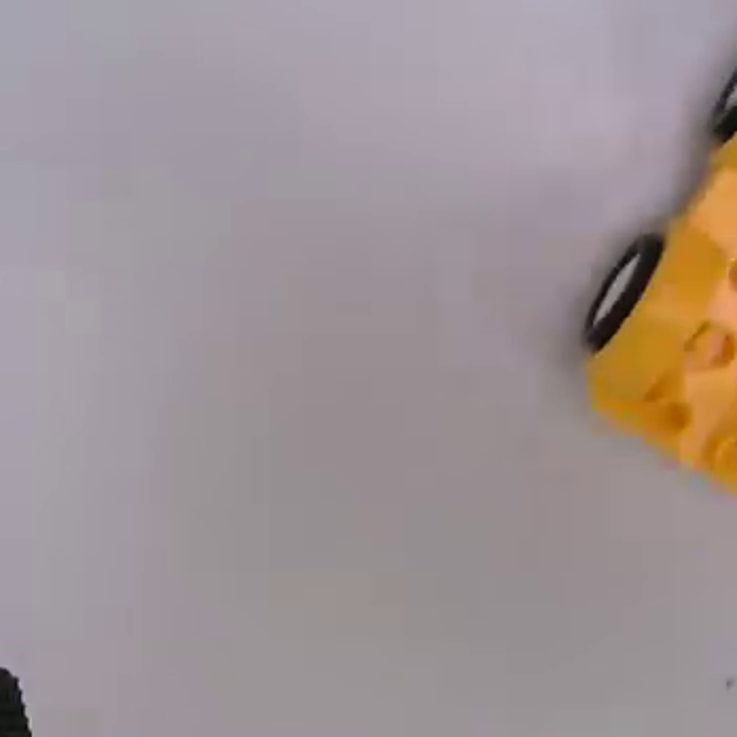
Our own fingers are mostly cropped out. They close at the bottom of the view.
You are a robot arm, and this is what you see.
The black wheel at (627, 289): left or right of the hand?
Right.
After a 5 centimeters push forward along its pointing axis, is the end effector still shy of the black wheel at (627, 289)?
Yes.
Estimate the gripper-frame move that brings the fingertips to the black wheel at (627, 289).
Right: 3.9 centimeters, then up: 2.4 centimeters, then forward: 8.3 centimeters.
